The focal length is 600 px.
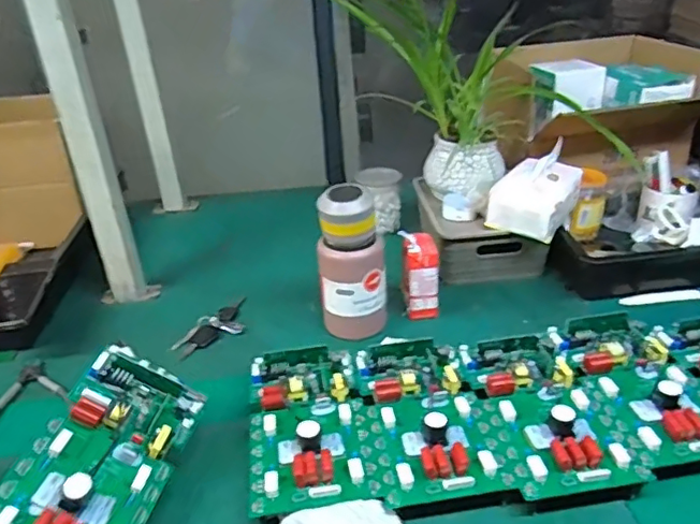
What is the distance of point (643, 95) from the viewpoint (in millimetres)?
1004

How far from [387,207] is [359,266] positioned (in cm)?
30.9

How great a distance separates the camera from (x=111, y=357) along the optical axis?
2.041ft

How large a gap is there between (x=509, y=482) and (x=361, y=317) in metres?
0.314

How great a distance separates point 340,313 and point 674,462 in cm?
41.4

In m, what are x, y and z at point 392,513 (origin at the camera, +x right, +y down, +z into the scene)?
(0.039, 0.233, 0.552)

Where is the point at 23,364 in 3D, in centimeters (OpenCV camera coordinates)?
(-44.1, 13.8, 80.6)

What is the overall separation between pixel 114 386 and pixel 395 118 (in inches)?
82.62

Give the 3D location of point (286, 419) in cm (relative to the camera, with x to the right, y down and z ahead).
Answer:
(-6.9, 16.9, 64.2)

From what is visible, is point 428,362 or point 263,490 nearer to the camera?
point 263,490

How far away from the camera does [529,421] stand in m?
0.626

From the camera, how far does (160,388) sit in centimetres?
62.3

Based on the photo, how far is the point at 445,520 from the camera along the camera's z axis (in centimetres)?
55.1

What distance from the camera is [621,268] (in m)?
0.830

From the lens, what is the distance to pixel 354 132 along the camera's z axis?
2348mm

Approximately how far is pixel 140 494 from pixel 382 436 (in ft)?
0.790

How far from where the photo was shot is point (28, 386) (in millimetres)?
766

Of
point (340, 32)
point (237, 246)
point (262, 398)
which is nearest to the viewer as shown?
point (262, 398)

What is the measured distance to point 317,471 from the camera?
57.0cm

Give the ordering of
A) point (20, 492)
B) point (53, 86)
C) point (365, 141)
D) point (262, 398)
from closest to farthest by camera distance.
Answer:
point (20, 492) < point (262, 398) < point (53, 86) < point (365, 141)

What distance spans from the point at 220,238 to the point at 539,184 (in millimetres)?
571

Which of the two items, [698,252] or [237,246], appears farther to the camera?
[237,246]

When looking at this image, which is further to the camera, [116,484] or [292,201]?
[292,201]
